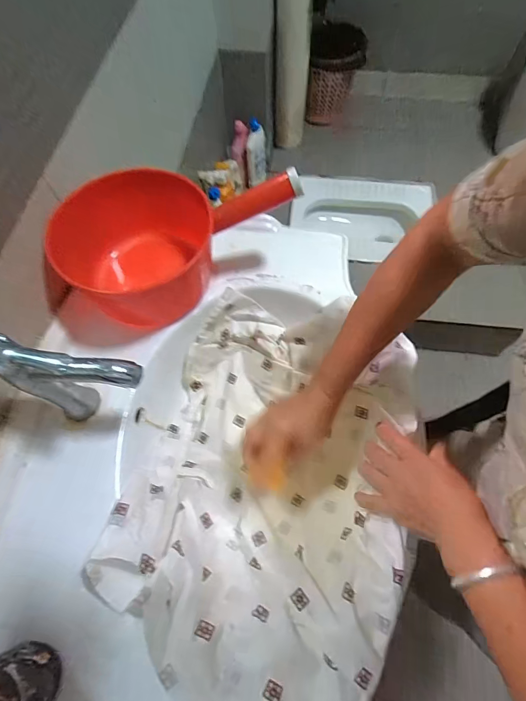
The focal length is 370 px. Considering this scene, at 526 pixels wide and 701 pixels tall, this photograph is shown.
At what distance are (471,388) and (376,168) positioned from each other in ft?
3.974

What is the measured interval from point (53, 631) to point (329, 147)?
1751mm

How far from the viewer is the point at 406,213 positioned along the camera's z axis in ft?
4.438

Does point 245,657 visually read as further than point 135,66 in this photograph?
No

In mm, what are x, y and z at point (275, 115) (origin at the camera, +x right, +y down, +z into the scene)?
(46, -856, 1330)

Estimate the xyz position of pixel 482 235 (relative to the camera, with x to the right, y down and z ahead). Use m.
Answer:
(0.167, -0.088, 0.278)

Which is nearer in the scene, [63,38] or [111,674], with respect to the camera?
[111,674]

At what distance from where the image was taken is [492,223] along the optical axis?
0.269 meters

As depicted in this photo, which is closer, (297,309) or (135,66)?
(297,309)

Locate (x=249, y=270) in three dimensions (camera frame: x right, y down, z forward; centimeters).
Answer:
(-1.9, -11.6, 53.2)

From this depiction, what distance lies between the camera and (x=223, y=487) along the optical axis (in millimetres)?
519

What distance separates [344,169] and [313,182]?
54.8cm

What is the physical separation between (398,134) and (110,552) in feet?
6.159

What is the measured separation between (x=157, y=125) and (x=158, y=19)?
37.5cm

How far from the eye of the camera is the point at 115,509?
0.392 meters

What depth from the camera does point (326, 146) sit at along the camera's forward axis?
1572mm

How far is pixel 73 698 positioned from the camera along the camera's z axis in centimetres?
33.7

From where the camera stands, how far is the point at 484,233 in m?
0.276

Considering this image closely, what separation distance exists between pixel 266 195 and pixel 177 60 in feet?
3.265

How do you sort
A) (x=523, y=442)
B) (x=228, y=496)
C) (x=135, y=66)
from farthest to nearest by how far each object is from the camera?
(x=135, y=66), (x=228, y=496), (x=523, y=442)

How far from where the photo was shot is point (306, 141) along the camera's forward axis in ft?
4.987

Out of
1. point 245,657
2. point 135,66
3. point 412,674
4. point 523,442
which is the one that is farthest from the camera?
point 135,66

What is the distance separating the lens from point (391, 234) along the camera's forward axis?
139.1cm
